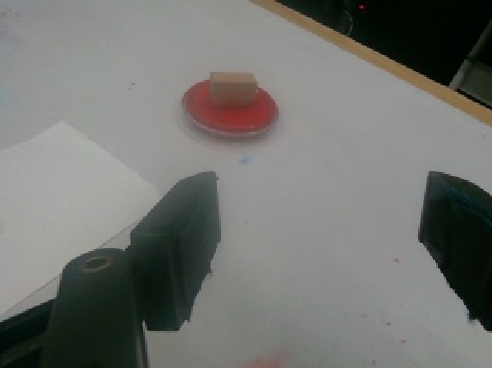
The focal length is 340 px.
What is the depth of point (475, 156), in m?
0.34
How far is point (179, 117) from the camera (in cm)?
27.4
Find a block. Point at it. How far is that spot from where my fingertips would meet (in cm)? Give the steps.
Where the fingertips would meet: pixel (320, 210), depth ≈ 11.2 cm
Block: pixel (233, 88), depth ≈ 26.1 cm
Forward = object depth − fingertip depth = 26.1 − 11.2 = 14.9 cm
Right of the fingertips ≈ -5.5 cm
Down from the fingertips ≈ -8.4 cm
Straight-line distance = √(forward² + right² + down²) = √(14.9² + (-5.5)² + (-8.4)²) = 18.0 cm
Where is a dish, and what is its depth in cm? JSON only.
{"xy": [230, 111], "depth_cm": 27.0}
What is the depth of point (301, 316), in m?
0.18
